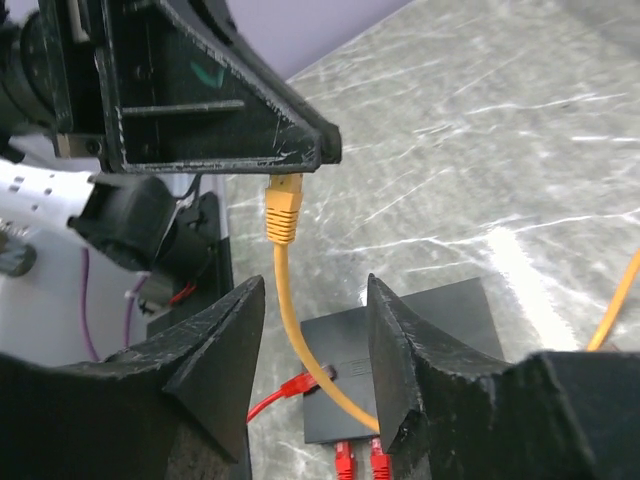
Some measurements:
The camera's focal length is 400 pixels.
gripper advance to level with the yellow connector @ (x=285, y=187): 3 centimetres
the red plug @ (x=345, y=459) distance (gripper tips): 20 centimetres
sideways alignment to the yellow connector @ (x=285, y=187): left: 1 centimetre
